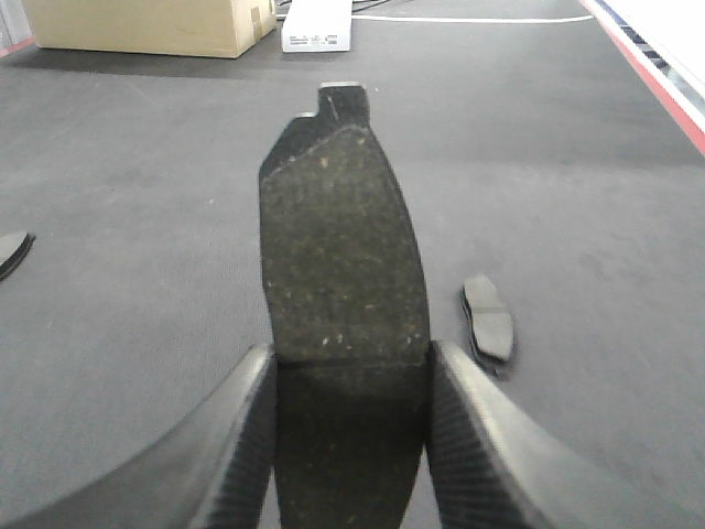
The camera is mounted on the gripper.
Let me know how far beyond pixel (119, 470) pixel (473, 297) sits along the viewing direction.
[1] 20.3 cm
[2] 41.2 cm
-> [2]
Let me know how far beyond pixel (162, 445) pixel (345, 155) sits along the viewing direction.
[1] 3.2 cm
[2] 2.1 cm
-> [1]
Let me know how far beyond pixel (50, 256) pixel (58, 103) sits along the viewing direction.
[1] 21.5 cm
[2] 36.3 cm
-> [2]
Estimate the distance from the camera to pixel (102, 319).
[1] 22.5 cm
[2] 49.6 cm
[3] 33.4 cm
[4] 15.2 cm
-> [2]
I'd like to know the distance between pixel (119, 470) and pixel (162, 445).
-> 0.8 cm
Between pixel (58, 103) and pixel (102, 319), what's the distance?
[1] 60.7 cm
[2] 96.8 cm
-> [1]
